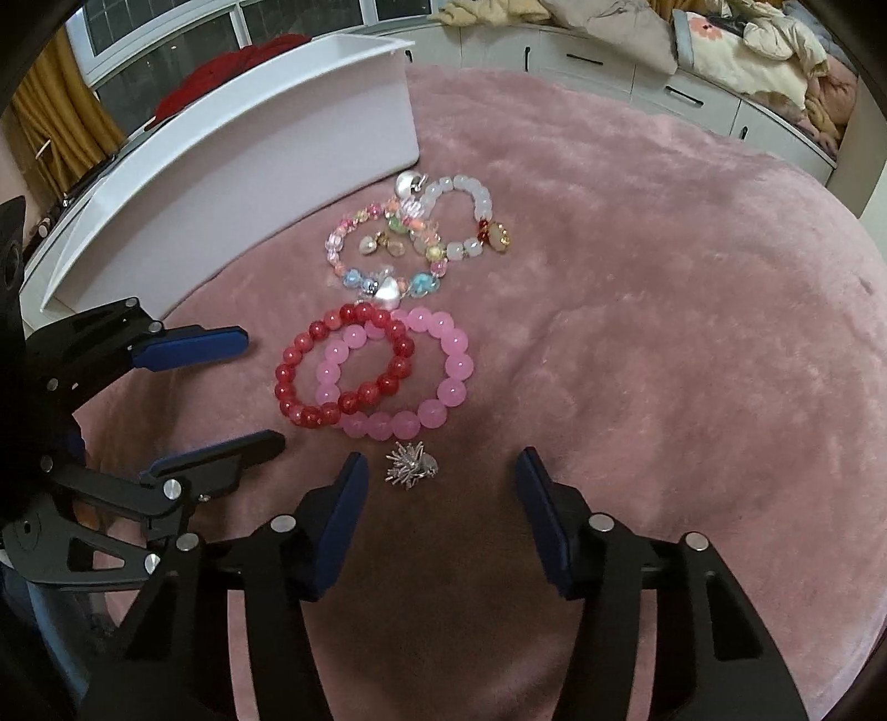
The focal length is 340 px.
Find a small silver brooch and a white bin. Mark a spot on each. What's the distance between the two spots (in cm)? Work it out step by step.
Small silver brooch: pixel (410, 465), depth ≈ 13.0 cm
White bin: pixel (238, 161), depth ≈ 14.5 cm
Gap in the image plane ≈ 19.2 cm
Depth gap = 14.5 − 13.0 = 1.5 cm
Distance = √(gap in the image plane² + depth gap²) = √(19.2² + 1.5²) = 19.3 cm
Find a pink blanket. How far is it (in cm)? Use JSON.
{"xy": [638, 288], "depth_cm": 14.4}
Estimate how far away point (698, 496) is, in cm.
9.0
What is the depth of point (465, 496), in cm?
12.2
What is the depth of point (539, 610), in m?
0.093
